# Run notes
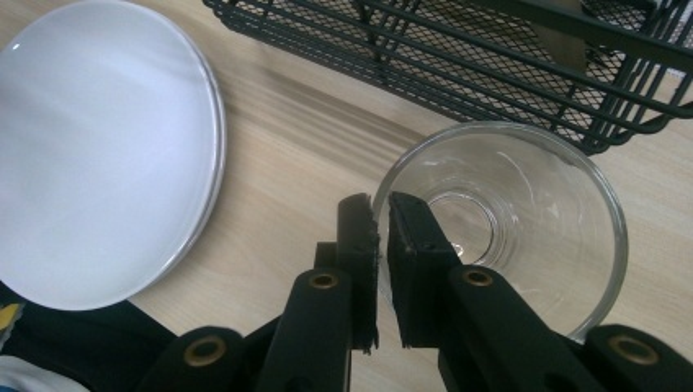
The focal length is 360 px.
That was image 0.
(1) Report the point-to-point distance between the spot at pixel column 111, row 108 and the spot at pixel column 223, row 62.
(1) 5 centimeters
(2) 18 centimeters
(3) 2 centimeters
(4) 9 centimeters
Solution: 4
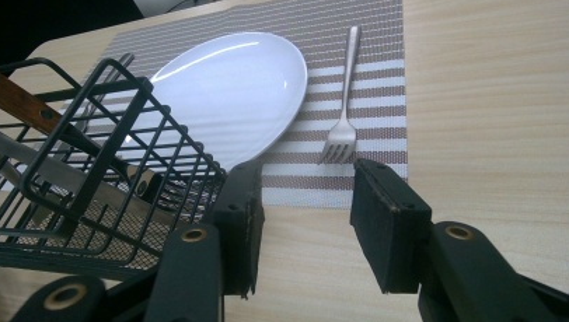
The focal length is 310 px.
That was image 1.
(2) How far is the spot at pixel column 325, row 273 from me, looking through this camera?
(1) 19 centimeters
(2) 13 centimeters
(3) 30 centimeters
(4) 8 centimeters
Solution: 1
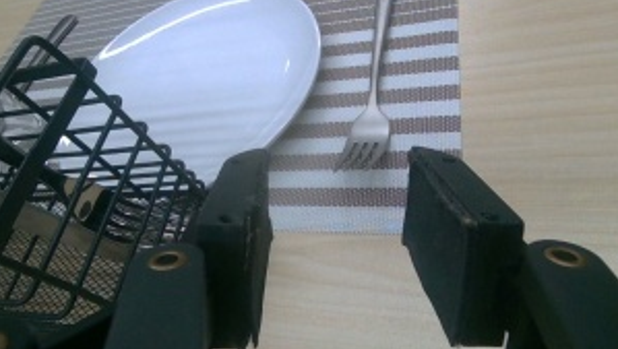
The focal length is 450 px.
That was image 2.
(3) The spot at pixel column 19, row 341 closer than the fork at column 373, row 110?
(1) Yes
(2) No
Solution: 1
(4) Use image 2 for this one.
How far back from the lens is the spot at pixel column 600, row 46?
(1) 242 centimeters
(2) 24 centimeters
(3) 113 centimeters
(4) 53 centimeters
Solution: 2
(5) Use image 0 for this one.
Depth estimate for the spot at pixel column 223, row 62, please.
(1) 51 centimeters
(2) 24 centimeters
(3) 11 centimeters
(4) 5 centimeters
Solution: 2
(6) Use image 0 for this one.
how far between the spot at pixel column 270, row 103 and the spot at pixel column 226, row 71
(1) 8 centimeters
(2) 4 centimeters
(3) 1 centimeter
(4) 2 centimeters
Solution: 2
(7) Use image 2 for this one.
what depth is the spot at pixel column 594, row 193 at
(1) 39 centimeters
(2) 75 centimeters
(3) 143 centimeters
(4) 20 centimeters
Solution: 4
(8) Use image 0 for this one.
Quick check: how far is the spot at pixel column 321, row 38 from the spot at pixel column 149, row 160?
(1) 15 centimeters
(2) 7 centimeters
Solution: 1
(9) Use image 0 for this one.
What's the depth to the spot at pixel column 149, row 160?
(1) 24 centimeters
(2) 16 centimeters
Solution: 1
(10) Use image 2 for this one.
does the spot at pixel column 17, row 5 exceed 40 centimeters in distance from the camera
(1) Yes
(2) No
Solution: 1
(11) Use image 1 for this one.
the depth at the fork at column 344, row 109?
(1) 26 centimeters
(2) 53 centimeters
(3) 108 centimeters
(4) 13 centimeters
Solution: 1
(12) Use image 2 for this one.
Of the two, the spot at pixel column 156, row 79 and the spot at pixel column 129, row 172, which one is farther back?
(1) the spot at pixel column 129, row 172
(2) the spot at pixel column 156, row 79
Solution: 2
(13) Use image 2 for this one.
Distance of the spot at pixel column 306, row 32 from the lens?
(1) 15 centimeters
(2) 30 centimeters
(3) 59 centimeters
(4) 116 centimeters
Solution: 2
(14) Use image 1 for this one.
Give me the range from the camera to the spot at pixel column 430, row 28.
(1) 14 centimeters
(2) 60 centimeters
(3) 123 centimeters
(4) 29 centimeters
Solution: 4
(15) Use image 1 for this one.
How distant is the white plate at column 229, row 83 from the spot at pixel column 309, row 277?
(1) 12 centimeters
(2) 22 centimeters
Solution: 2
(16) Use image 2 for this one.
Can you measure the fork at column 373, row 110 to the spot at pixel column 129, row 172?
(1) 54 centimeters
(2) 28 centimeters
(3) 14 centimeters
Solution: 3
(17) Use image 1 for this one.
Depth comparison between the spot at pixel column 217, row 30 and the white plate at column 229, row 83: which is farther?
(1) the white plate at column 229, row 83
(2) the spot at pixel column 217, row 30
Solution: 2
